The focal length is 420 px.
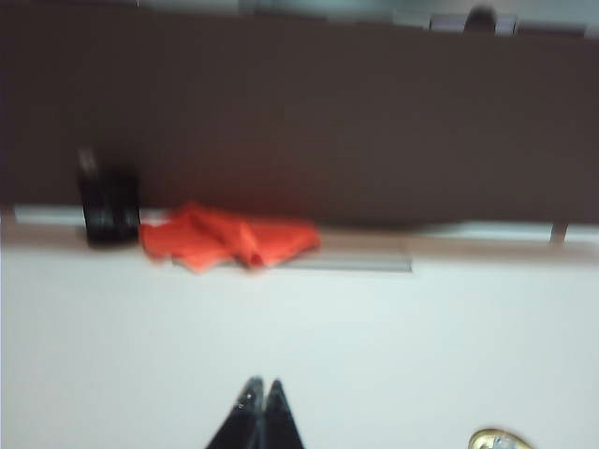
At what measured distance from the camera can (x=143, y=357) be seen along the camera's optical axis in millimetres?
455

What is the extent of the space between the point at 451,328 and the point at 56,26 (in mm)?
690

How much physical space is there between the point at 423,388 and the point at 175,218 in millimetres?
495

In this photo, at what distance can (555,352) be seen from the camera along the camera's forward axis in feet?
1.64

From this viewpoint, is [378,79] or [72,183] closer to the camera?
[378,79]

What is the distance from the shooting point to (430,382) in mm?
444

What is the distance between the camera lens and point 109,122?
0.68m

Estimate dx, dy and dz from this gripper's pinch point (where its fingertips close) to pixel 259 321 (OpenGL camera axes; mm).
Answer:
(-50, -80, -429)

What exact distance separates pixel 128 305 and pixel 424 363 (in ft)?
1.20

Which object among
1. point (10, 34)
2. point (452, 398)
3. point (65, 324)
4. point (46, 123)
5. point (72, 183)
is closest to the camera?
point (452, 398)

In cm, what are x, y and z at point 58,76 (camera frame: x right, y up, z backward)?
(-37.8, 22.7, -64.8)

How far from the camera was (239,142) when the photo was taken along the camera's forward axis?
2.302 ft

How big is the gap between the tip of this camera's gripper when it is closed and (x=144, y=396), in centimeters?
36.6

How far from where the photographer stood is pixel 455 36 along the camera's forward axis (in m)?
0.64

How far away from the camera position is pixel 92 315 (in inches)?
20.42

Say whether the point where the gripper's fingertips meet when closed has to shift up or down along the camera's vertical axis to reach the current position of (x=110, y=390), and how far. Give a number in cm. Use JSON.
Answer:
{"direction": "down", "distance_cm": 12.1}

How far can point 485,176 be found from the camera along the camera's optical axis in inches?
29.26

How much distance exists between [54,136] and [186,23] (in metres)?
0.28

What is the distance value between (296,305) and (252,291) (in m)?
0.07

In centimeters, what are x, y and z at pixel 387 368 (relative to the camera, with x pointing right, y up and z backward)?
(8.6, -15.3, -45.8)

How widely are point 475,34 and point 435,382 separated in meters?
0.51

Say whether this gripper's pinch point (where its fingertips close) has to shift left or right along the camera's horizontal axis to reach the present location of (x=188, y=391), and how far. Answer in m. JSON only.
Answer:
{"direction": "left", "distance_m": 0.106}

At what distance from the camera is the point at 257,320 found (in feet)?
1.72

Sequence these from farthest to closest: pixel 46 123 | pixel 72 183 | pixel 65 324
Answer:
1. pixel 72 183
2. pixel 46 123
3. pixel 65 324

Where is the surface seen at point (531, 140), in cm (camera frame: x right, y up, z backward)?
(37.5, 14.3, -71.8)

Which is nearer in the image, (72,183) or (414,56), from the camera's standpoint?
(414,56)
